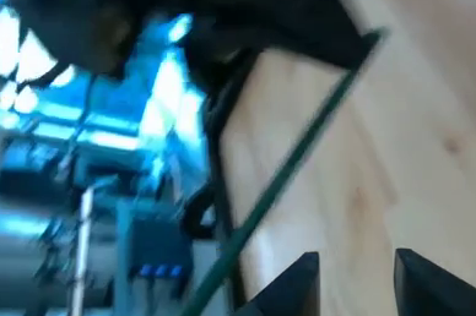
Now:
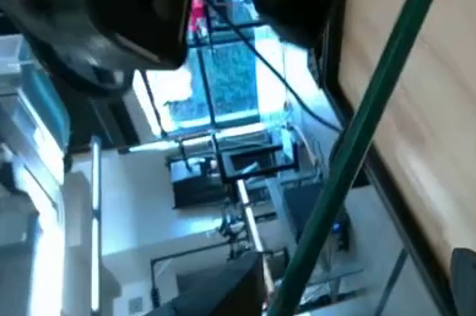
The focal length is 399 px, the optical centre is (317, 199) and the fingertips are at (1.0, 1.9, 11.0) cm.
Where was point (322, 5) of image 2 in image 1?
[227, 67]
